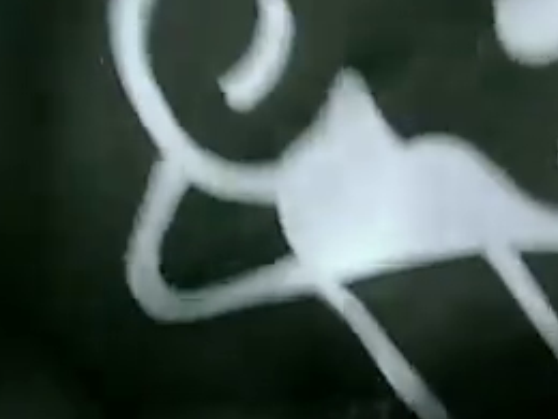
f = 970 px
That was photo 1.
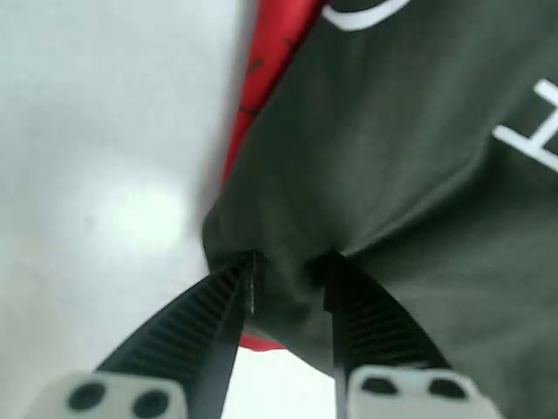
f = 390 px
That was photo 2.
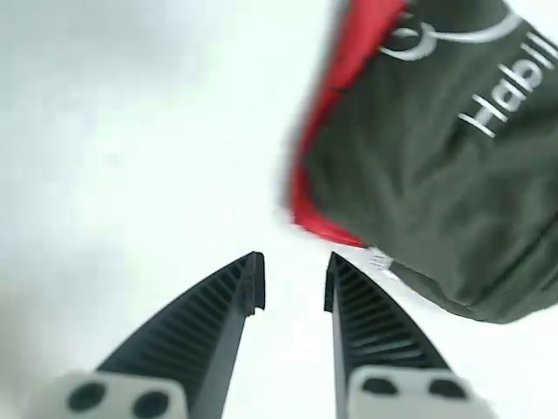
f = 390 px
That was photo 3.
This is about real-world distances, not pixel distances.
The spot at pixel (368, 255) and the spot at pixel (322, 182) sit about 7.1 cm from each other.
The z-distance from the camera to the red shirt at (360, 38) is 22.0 cm.
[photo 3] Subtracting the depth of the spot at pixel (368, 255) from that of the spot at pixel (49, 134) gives -3.6 cm.
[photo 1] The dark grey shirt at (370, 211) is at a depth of 12.4 cm.
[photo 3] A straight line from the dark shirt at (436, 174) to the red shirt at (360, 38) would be 8.6 cm long.
